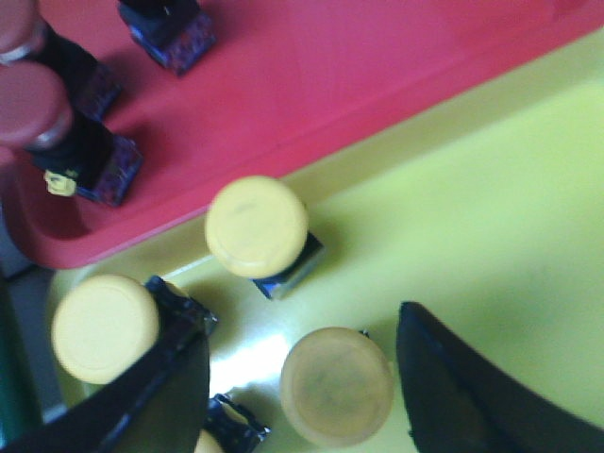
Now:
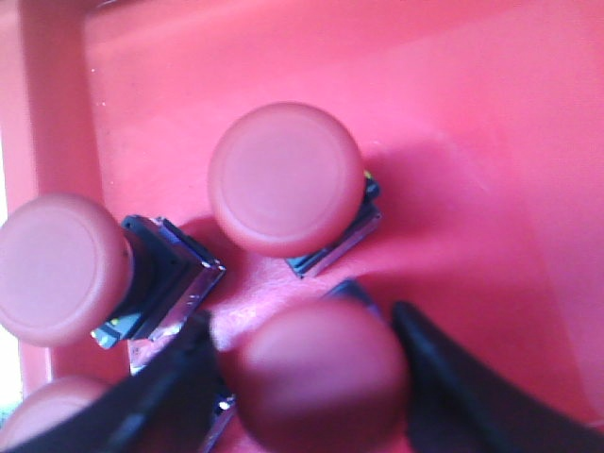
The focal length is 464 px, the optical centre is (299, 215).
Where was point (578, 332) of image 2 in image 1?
[343, 78]
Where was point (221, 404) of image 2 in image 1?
on the gripper
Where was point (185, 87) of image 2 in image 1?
out of view
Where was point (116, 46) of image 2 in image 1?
out of view
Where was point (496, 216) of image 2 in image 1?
[290, 27]
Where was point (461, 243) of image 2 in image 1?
[272, 46]
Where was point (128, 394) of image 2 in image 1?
on the gripper
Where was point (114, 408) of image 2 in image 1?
on the gripper
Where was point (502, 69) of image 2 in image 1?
out of view
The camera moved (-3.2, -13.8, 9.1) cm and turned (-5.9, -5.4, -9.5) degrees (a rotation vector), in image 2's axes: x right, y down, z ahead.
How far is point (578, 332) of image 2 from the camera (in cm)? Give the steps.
In image 1: (343, 78)
Lens distortion: small
Without the rotation = (343, 78) rotated by (5.9, 5.4, 9.5) degrees = (417, 35)
Disparity in y = 35 - 332 = -297 px
Pixels from centre = 35 - 215 = -180 px
Depth = (focal length · move down - pixels from centre · move ahead) / disparity = (464 · (-13.8) - (-180) · 9.1) / (-297) = (-6403.2 - (-1638)) / (-297) = -4765.2 / (-297) = 16.0 cm
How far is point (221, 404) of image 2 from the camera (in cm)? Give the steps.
In image 1: it moves with the camera, so can't triangulate
Depth ≈ 8.3 cm
